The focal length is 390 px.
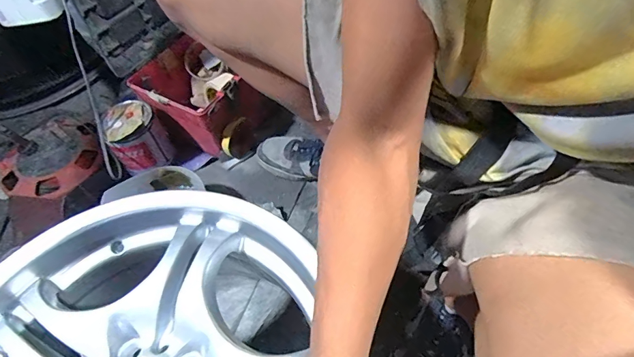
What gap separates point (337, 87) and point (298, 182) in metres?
0.299

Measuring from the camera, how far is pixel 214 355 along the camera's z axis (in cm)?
38.9

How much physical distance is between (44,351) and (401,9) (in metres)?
0.499

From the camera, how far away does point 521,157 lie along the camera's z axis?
1.128 feet

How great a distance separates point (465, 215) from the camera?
0.387 m

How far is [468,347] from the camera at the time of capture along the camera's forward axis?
1.718 feet

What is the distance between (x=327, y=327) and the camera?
29.8 cm

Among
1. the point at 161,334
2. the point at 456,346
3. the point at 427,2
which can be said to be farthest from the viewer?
the point at 456,346

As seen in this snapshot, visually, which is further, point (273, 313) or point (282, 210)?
point (282, 210)

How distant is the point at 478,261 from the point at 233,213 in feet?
0.935

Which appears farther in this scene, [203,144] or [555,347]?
[203,144]

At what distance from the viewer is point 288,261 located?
0.469m

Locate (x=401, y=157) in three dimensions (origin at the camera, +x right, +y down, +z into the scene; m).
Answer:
(0.071, -0.018, 0.324)

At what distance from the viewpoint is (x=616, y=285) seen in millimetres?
246

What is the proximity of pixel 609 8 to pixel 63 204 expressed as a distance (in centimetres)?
77.8

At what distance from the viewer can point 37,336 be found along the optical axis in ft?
1.485

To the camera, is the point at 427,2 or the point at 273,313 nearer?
the point at 427,2

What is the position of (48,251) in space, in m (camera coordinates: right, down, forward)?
(-0.318, 0.086, 0.460)

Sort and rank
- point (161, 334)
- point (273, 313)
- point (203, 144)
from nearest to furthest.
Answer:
point (161, 334) → point (273, 313) → point (203, 144)

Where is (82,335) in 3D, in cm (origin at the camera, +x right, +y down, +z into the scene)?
(-25.4, 17.0, 42.0)

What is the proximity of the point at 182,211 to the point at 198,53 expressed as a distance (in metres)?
0.476

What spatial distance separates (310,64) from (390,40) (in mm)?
263

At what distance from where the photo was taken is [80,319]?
42.2 centimetres
